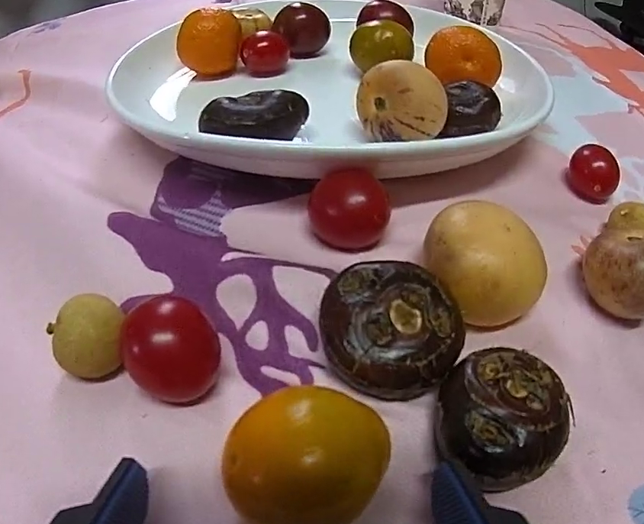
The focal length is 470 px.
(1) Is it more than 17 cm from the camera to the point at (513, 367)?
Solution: No
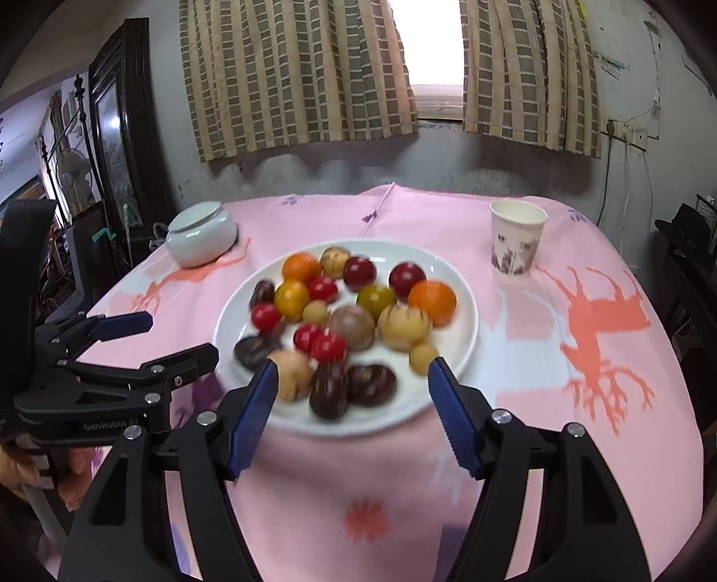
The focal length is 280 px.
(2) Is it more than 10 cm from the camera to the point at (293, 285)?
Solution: Yes
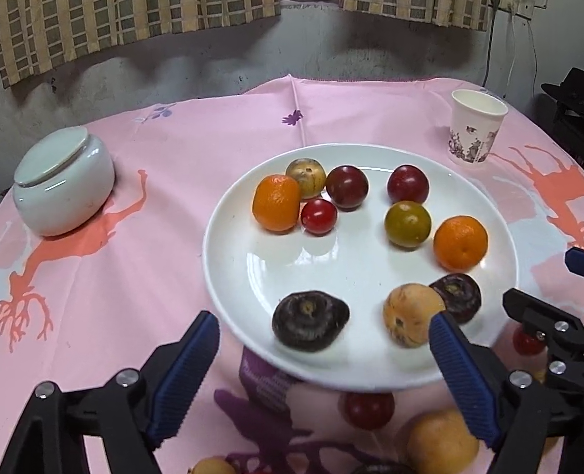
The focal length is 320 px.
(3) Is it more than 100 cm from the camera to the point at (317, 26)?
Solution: No
